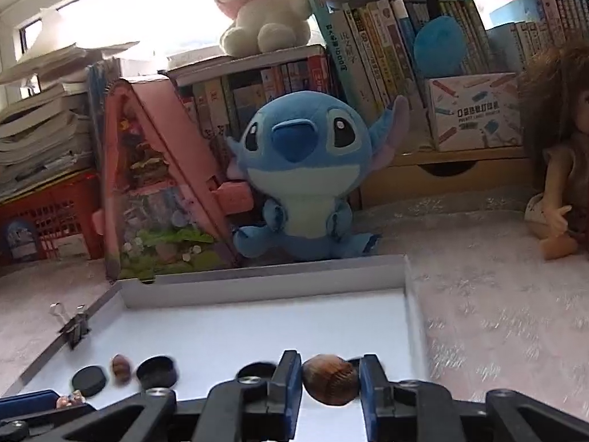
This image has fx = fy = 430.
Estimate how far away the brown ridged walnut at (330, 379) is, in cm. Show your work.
Actual size ~ 1.6 cm
Edge pixels: (329, 406), (332, 354)
Apparent size = sqrt((332 - 329)**2 + (406 - 354)**2) = 52 px
Depth = focal length * actual size / apparent size = 430 * 1.6 / 52 = 13.2 cm
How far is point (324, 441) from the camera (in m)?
0.233
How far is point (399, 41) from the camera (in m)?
0.528
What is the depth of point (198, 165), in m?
0.484
